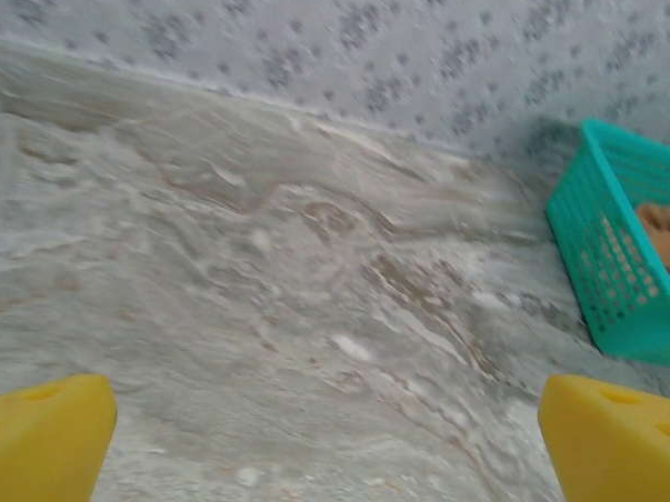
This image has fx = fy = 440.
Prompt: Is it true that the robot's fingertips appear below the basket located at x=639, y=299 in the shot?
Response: yes

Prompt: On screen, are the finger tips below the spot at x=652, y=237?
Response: yes

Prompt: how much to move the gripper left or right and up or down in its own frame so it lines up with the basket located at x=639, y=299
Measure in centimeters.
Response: right: 26.4 centimeters / down: 13.2 centimeters

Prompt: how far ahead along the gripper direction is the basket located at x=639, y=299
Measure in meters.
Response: 0.238 meters

